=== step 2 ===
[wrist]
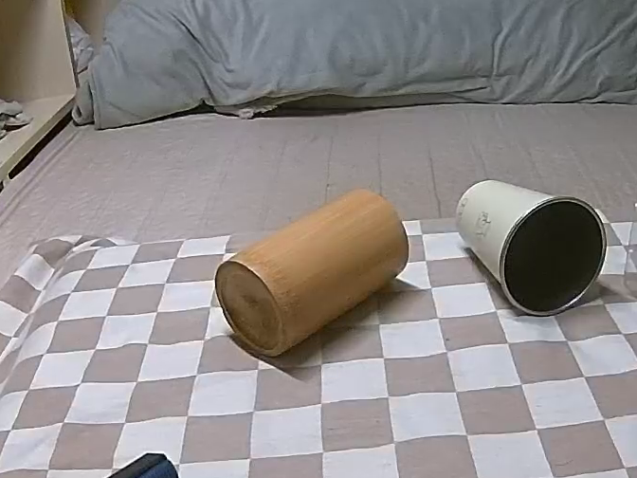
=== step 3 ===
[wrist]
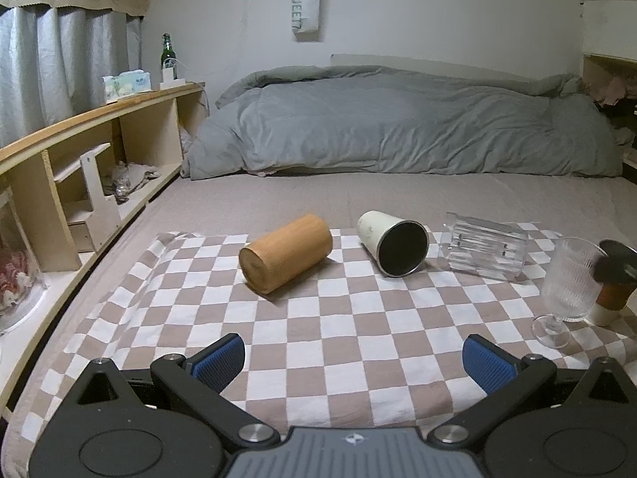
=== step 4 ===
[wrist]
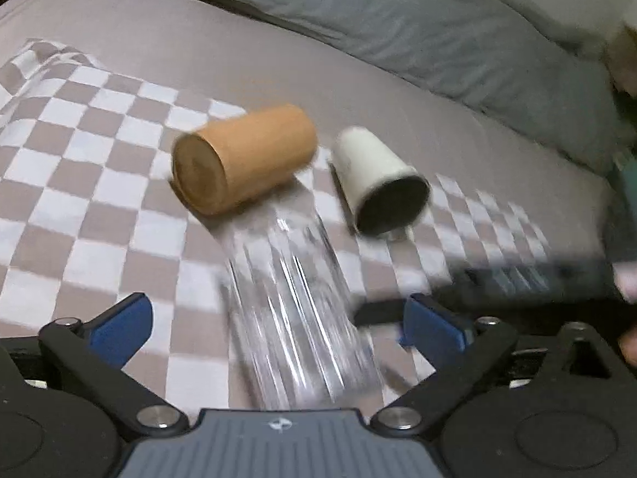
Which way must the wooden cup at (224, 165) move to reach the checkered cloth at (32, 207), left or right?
left

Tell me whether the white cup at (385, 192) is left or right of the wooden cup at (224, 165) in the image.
right

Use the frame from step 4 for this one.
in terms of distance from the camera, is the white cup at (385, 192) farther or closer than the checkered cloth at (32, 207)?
farther

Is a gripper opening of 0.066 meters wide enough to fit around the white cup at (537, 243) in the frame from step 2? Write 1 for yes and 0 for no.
0

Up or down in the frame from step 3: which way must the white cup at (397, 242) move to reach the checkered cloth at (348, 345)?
down

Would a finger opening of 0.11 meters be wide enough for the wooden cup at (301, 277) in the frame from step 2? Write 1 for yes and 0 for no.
1

